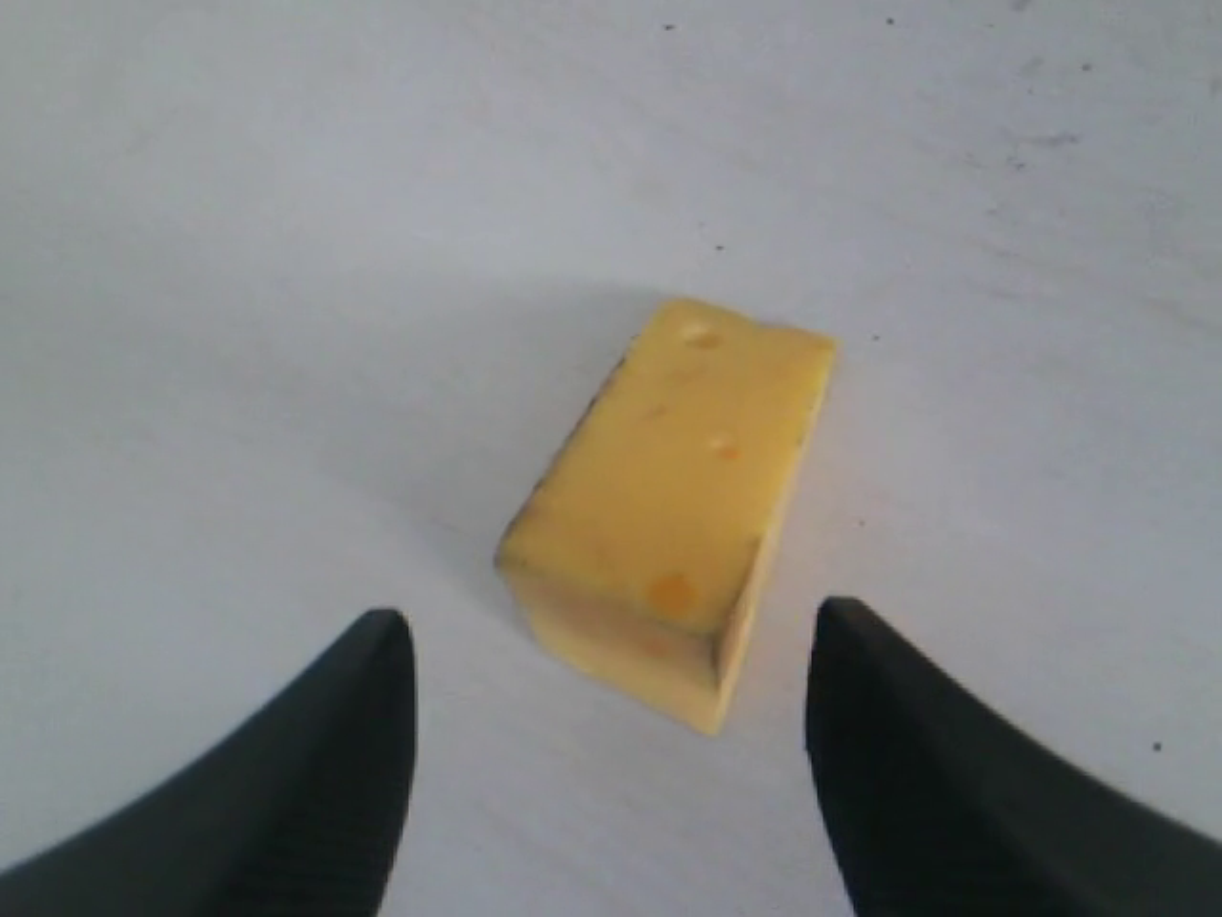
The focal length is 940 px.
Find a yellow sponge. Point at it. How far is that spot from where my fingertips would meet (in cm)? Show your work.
Where the fingertips would meet: at (603, 670), depth ≈ 12.0 cm
Yellow sponge: at (669, 507), depth ≈ 13.1 cm
Forward = object depth - fingertip depth = 13.1 - 12.0 = 1.1 cm
Right of the fingertips ≈ 0.9 cm
Down from the fingertips ≈ -2.0 cm
Straight-line distance = √(forward² + right² + down²) = √(1.1² + 0.9² + (-2.0)²) = 2.5 cm
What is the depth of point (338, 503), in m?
0.185
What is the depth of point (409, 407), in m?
0.185
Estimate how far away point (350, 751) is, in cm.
10.1
